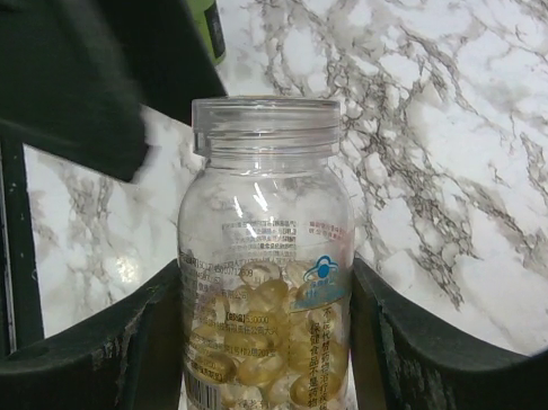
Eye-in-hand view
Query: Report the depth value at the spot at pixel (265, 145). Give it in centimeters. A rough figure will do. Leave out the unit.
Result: 10
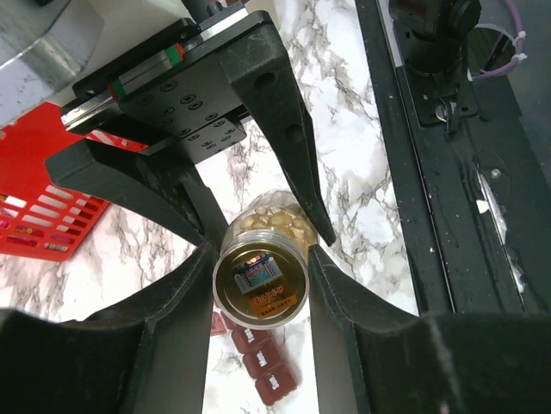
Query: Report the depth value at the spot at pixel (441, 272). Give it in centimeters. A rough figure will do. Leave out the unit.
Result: 37
